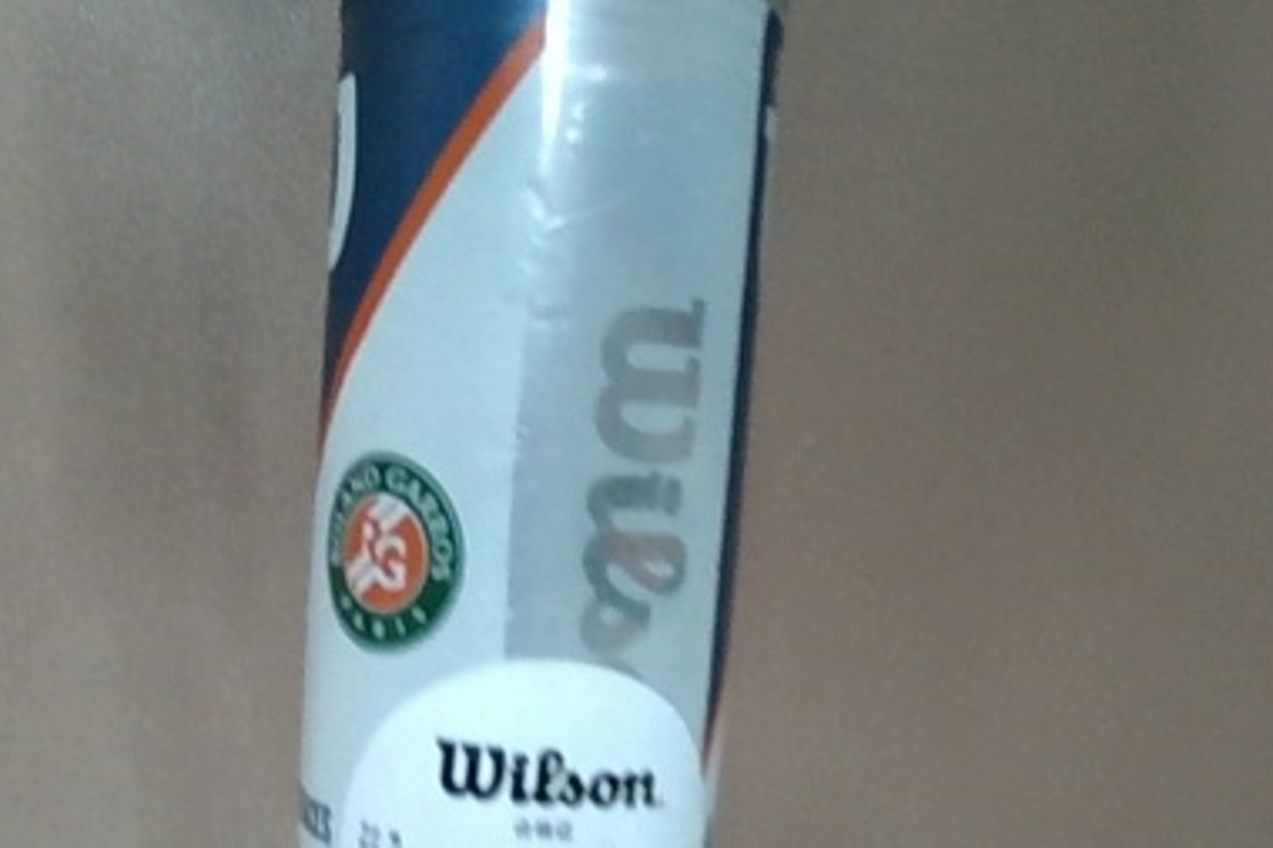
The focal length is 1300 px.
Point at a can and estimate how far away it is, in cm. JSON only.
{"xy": [557, 82], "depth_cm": 18.8}
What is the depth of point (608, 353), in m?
0.19
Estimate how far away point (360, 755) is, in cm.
20.5
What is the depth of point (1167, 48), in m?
0.27
